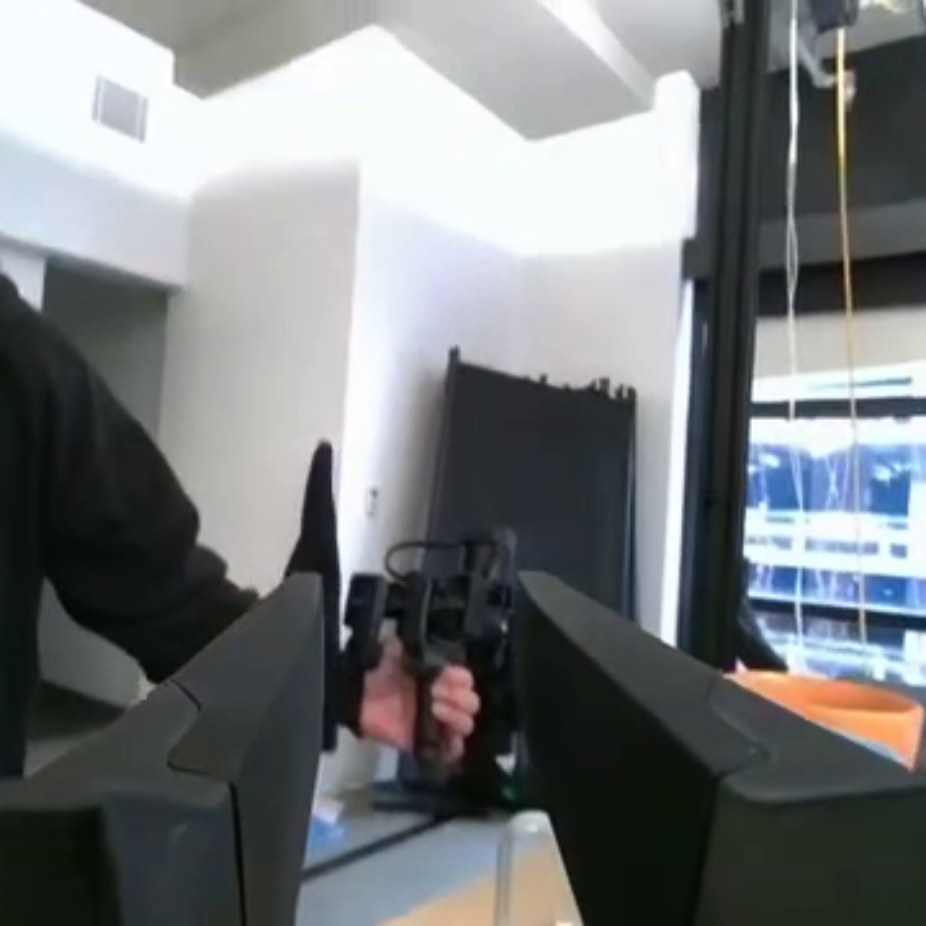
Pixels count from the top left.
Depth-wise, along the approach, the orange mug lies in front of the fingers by 24.0cm.
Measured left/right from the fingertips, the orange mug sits 24.1cm to the right.
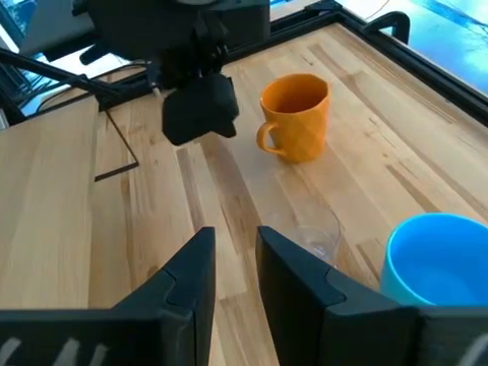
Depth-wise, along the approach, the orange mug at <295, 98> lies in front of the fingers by 37.8cm.
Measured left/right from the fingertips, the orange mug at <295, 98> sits 11.2cm to the right.
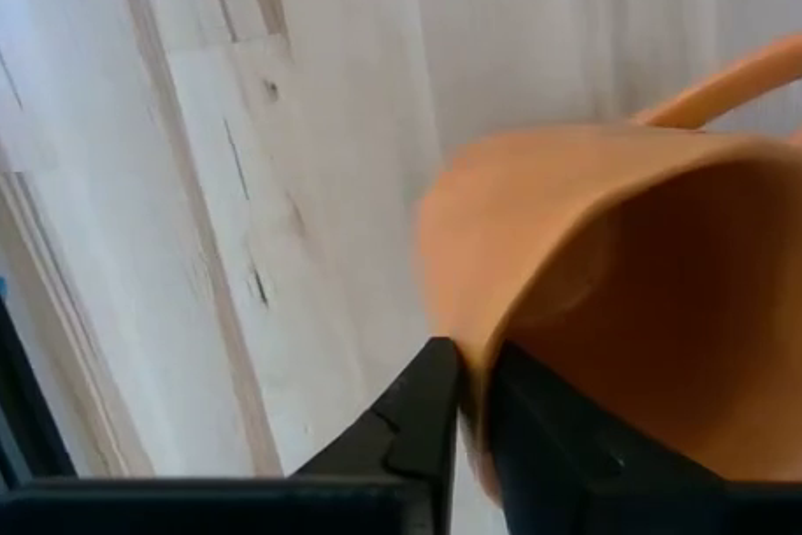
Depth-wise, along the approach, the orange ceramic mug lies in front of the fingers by 4.2cm.
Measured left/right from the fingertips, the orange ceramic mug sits 5.4cm to the right.
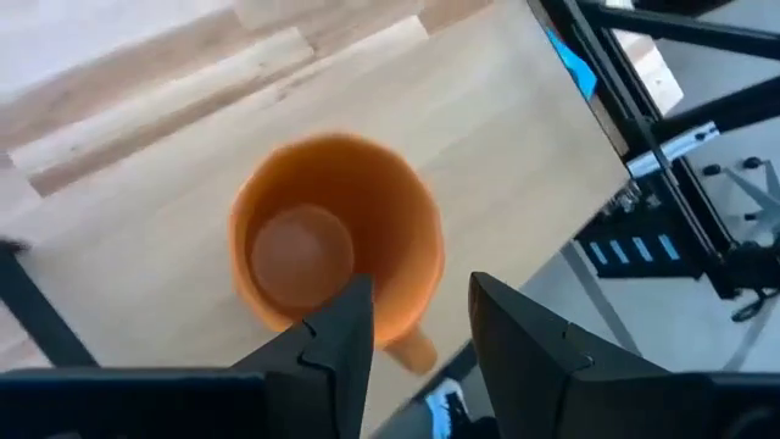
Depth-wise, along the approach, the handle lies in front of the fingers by 13.0cm.
